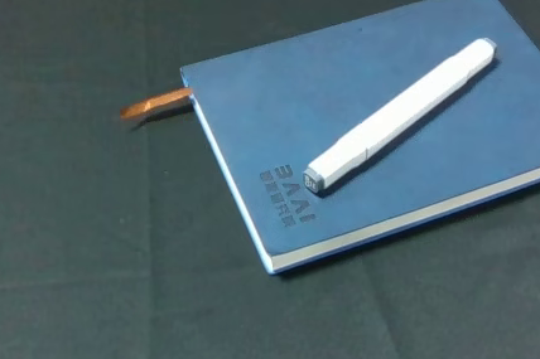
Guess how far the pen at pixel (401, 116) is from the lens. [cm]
42 centimeters
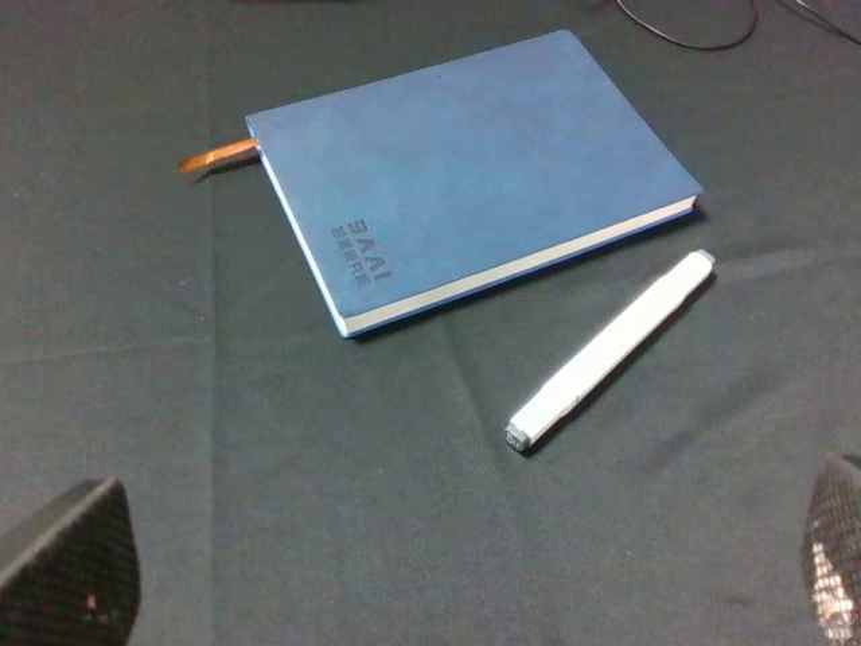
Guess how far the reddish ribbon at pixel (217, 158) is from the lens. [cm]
45 centimeters
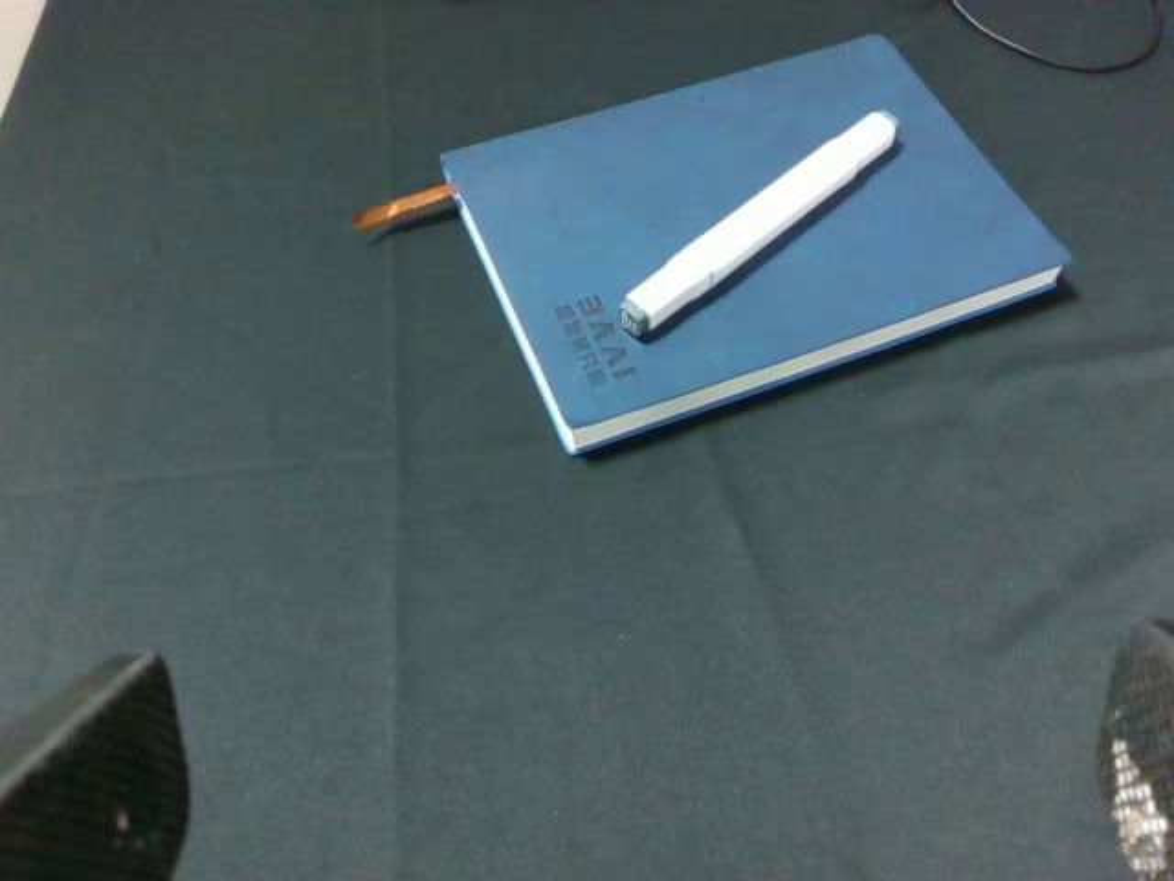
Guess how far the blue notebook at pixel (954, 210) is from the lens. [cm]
44 centimeters
